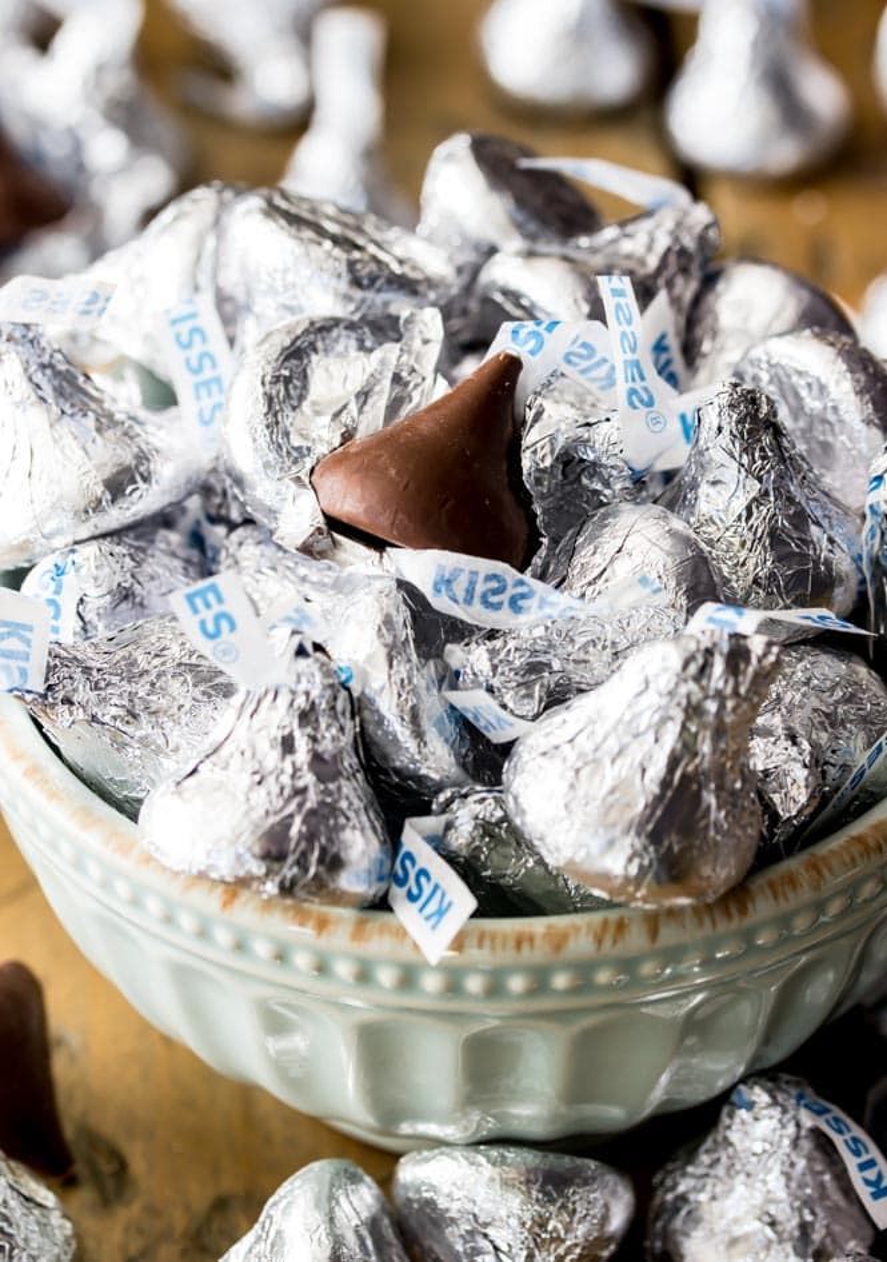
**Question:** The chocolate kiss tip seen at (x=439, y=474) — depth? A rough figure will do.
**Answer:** The depth is 23 cm.

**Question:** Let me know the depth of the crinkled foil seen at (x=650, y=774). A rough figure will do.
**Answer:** Maybe 21 cm.

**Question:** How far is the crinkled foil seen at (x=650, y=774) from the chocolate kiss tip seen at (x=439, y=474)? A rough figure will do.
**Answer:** It comes to 4 cm.

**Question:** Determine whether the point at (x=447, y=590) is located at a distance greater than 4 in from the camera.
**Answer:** yep

